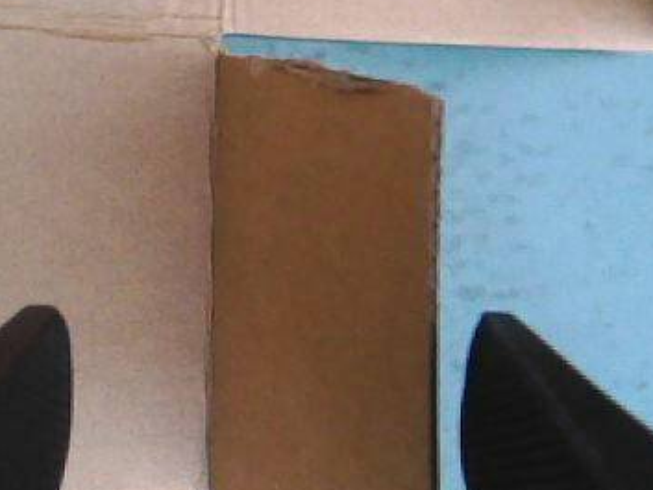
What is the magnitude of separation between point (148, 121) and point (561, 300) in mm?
108

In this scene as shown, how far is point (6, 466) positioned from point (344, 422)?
5.9 centimetres

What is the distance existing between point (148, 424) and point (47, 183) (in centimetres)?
5.7

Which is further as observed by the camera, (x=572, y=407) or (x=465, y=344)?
(x=465, y=344)

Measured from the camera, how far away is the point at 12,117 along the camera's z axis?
0.18 meters

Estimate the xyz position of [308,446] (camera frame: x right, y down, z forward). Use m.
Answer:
(-0.003, 0.033, 0.156)

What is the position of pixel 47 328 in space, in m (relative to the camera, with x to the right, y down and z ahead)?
(-0.033, 0.010, 0.109)

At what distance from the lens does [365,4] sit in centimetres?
19.8

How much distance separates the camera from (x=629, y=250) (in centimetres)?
23.0

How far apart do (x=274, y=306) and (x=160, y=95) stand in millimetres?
54

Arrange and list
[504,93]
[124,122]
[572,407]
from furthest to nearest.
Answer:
[504,93] → [124,122] → [572,407]

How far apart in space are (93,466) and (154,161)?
2.62 inches

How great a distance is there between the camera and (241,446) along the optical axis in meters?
0.19

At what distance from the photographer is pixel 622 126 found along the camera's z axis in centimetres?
22.3

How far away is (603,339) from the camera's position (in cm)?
23.2

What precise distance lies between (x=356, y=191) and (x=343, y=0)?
75 mm

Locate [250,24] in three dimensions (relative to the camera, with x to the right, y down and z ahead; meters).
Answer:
(-0.016, -0.047, 0.191)

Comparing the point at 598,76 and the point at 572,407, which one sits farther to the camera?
the point at 598,76

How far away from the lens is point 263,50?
194 mm

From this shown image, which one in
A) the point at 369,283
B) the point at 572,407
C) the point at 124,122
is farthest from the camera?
the point at 124,122

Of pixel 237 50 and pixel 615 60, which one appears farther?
pixel 615 60

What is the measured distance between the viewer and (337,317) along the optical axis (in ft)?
0.47

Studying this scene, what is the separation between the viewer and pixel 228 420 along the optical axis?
0.636 ft
